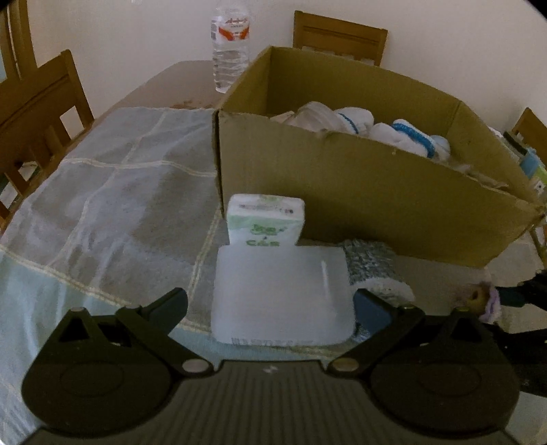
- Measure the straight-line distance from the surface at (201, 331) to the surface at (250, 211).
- A string stretched from the surface at (201, 331) to the surface at (250, 211) would measure 3.4 inches.
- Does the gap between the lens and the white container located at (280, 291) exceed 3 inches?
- yes
